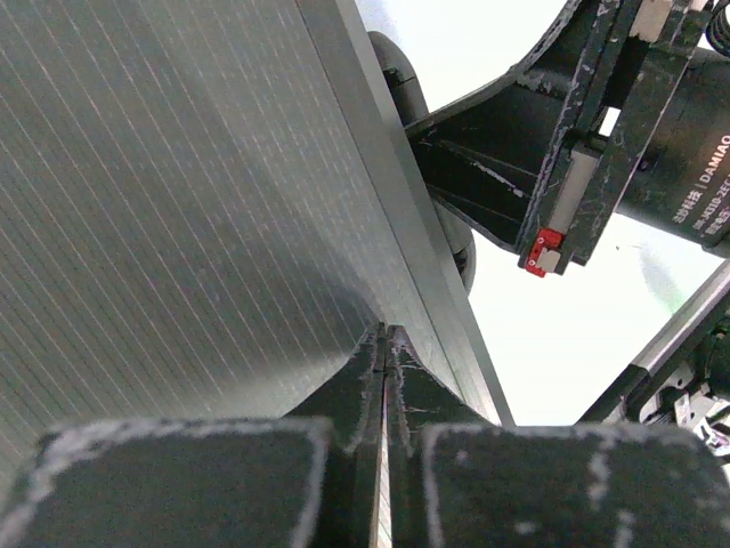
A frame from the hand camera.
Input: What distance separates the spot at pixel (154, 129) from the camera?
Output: 117 mm.
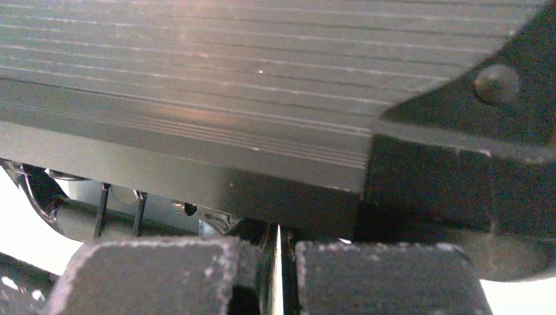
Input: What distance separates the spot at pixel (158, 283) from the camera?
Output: 32 mm.
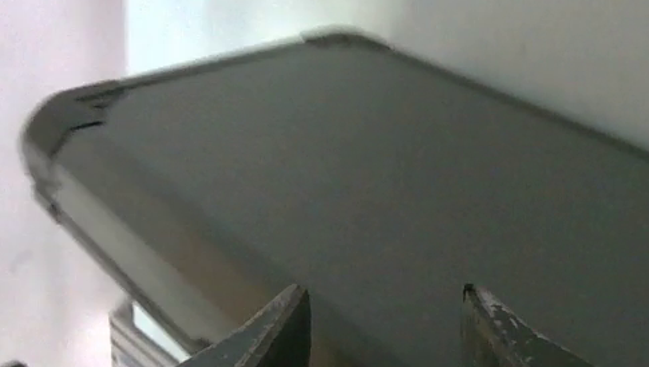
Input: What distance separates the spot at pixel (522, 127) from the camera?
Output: 317 mm.
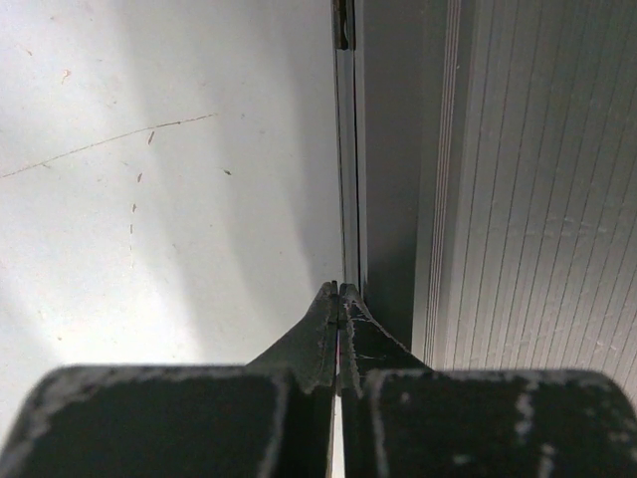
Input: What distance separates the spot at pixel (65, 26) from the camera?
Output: 167 mm.
